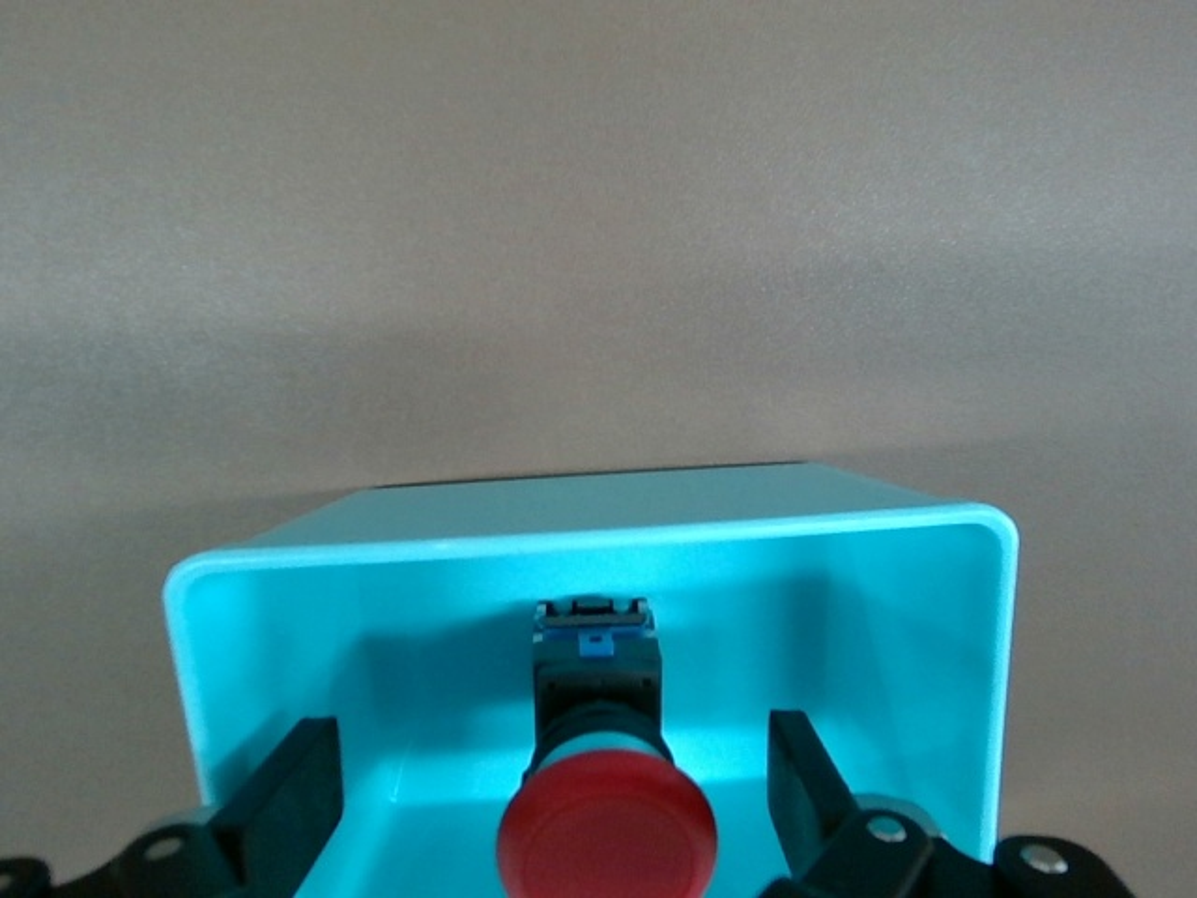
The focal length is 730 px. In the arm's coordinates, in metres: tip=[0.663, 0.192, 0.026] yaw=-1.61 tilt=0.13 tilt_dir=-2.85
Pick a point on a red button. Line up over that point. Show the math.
Red button: at (608, 824)
Going straight down, the gripper lands at: (558, 731)
Error right in the picture ≈ 0.010 m
Error up in the picture ≈ 0.010 m (measured parallel to the ground, though from here the point appears below the landing spot)
Picture right, in the arm's axes = (cos(yaw), sin(yaw)) = (cos(-1.61), sin(-1.61)) = (-0.039, -0.999)
Picture up, in the arm's axes = (-sin(yaw), cos(yaw)) = (0.999, -0.039)
Move = error right * picture right + error up * picture up = 0.010 * (-0.039, -0.999) + 0.010 * (0.999, -0.039) = (0.010, -0.010) m
Goal = tip + move = (0.663, 0.192) + (0.010, -0.010) = (0.673, 0.182) m
Distance to move = sqrt(0.010^2 + (-0.010)^2) = 0.014 m
Lined up to begin with (within 0.02 m)? 0.014 < 0.02, so yes
